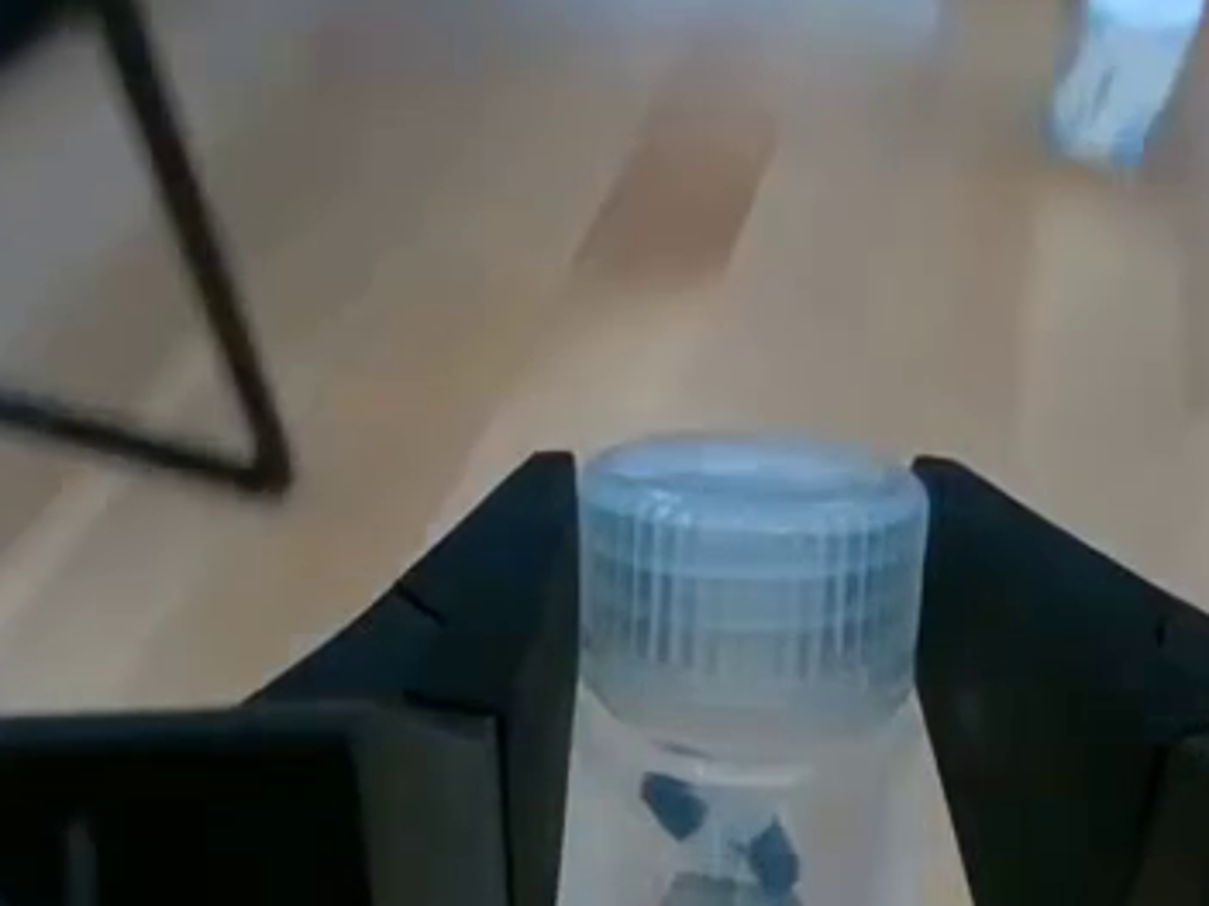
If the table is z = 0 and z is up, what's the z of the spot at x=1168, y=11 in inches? 2.4 in
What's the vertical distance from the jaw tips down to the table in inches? 5.8 in
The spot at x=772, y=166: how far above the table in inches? 0.0 in
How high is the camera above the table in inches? 9.4 in
